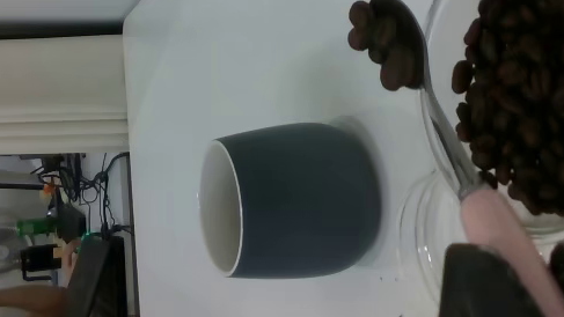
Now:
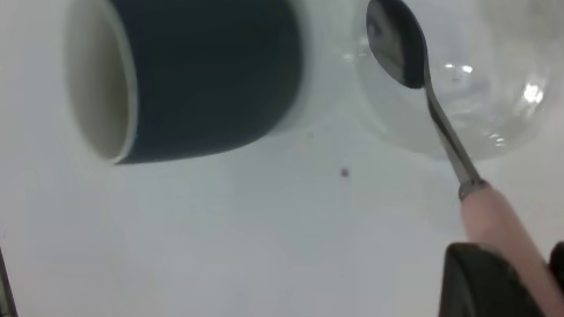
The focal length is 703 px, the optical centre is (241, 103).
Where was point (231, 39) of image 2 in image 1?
[324, 198]
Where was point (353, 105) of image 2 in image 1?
[414, 267]
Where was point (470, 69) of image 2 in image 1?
hidden
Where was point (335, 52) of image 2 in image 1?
[406, 220]
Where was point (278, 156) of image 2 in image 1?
[356, 283]
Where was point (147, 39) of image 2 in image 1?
[259, 194]
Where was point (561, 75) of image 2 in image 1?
hidden
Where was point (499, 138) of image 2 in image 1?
out of view
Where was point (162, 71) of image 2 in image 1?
[266, 218]
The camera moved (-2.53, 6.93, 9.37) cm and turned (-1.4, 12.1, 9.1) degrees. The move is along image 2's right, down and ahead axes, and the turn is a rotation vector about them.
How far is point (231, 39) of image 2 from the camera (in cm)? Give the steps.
Match in image 1: (324, 198)
Lens distortion: small
Without the rotation = (324, 198) rotated by (1.4, -12.1, -9.1) degrees = (188, 178)
Shift in y = 178 - 39 = 139 px
Pixels from centre = 178 - 103 = 75 px
Depth = (focal length * move down - pixels from centre * move ahead) / shift = (703 * 6.93 - 75 * 9.37) / 139 = (4871.79 - 702.75) / 139 = 4169.04 / 139 = 30.0 cm
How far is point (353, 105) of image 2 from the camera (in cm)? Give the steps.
Match in image 1: (414, 267)
Lens distortion: small
Without the rotation = (414, 267) rotated by (1.4, -12.1, -9.1) degrees = (284, 227)
Shift in y = 227 - 105 = 122 px
Pixels from centre = 227 - 103 = 124 px
Depth = (focal length * move down - pixels from centre * move ahead) / shift = (703 * 6.93 - 124 * 9.37) / 122 = (4871.79 - 1161.88) / 122 = 3709.91 / 122 = 30.4 cm
